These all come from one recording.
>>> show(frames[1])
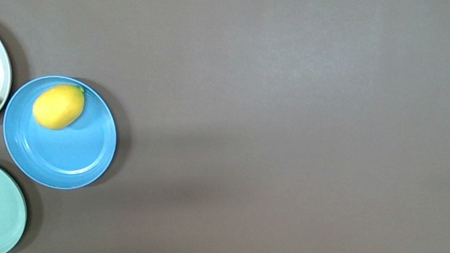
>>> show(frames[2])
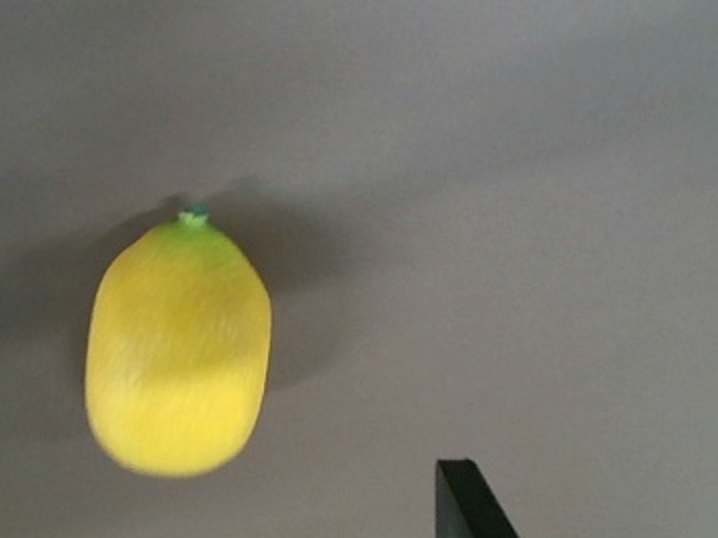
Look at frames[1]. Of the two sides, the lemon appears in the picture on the left.
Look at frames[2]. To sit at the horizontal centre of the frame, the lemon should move right.
